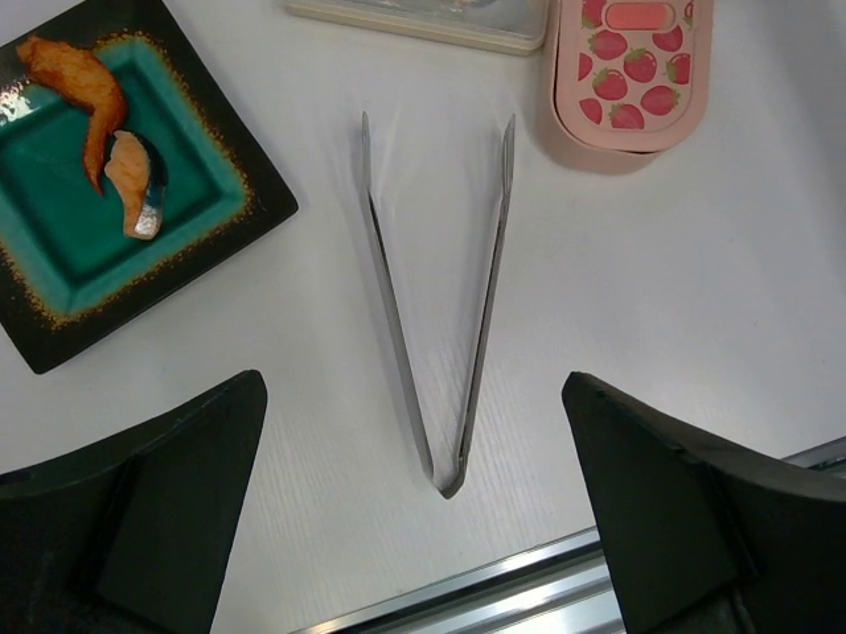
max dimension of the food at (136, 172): 7.1 cm
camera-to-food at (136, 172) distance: 35.3 cm
